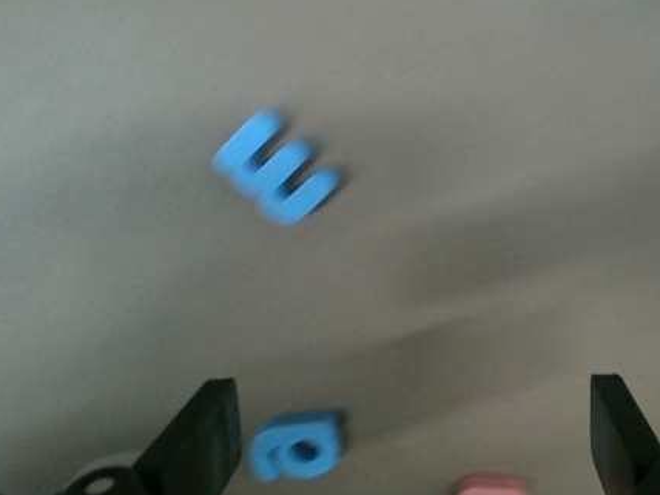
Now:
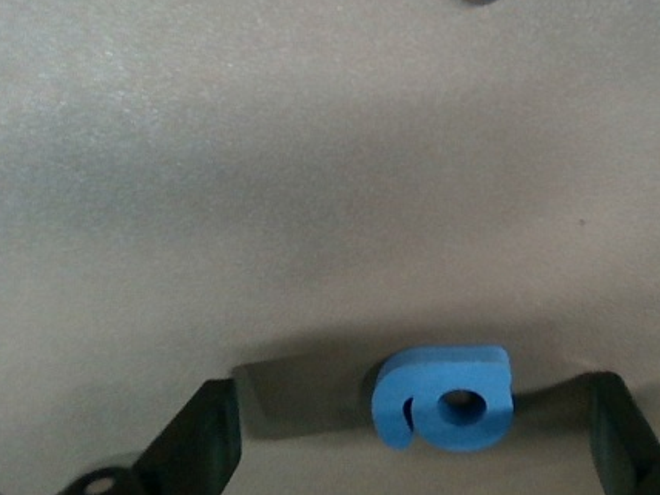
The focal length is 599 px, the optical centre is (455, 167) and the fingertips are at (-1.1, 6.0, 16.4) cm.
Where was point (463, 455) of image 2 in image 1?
[308, 480]
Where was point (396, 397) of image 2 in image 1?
[267, 446]
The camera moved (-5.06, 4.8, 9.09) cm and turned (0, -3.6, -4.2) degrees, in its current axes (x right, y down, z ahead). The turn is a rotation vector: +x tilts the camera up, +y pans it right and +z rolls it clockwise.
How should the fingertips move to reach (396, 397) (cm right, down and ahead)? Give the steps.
In image 1: (267, 446)
Lens distortion: small
Without the rotation = (267, 446) rotated by (0, 3.6, 4.2) degrees = (288, 428)
Disparity in x = 288 - 396 = -108 px
Pixels from centre = 288 - 455 = -167 px
Depth = (focal length · move right - pixels from centre · move ahead) / disparity = (599 · (-5.06) - (-167) · 9.09) / (-108) = (-3030.94 - (-1518.03)) / (-108) = -1512.91 / (-108) = 14.0 cm
Right of the camera = (x - centre x) · depth / focal length = (396 - 455) · 14.0 / 599 = -1.4 cm
Down from the camera = (y - centre y) · depth / focal length = (397 - 167) · 14.0 / 599 = 5.4 cm
Offset = (right, down, depth) - fingertips = (-1.4, 5.4, 14.0) - (-1.1, 6.0, 16.4) = (-0.3, -0.6, -2.4) cm
Would the fingertips close on that exact spot? yes
